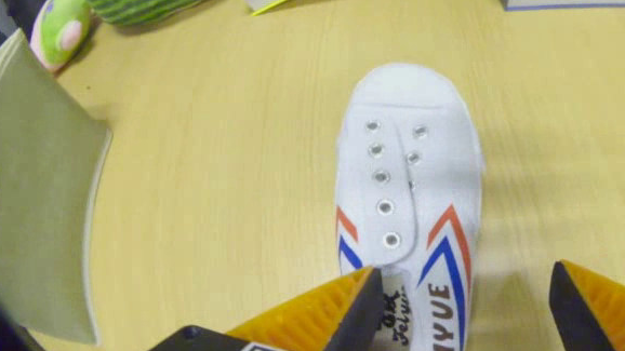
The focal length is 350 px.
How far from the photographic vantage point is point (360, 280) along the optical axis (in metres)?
0.146

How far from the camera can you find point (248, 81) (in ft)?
1.001

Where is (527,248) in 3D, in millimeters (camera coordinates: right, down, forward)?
(122, 55, 176)

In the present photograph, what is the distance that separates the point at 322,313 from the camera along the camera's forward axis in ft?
0.401

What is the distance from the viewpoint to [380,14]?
0.994 feet

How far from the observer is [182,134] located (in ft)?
0.980

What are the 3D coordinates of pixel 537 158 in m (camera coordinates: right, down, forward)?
(0.148, -0.011, 0.195)

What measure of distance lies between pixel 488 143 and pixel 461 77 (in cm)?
7.0

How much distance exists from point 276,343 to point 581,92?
276 millimetres

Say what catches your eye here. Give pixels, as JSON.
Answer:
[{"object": "green flat panel", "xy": [30, 193]}, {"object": "small green-and-pink plush", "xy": [60, 26]}, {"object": "white shoe", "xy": [409, 193]}]

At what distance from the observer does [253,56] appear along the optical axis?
0.321 meters

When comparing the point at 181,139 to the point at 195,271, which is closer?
the point at 195,271

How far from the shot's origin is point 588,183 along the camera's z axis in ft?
0.575

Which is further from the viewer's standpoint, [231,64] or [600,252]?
[231,64]

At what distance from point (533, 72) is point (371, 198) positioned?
18.2 centimetres

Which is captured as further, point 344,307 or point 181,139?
point 181,139

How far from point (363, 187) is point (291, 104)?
13.0 cm

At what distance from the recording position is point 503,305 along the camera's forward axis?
0.167m
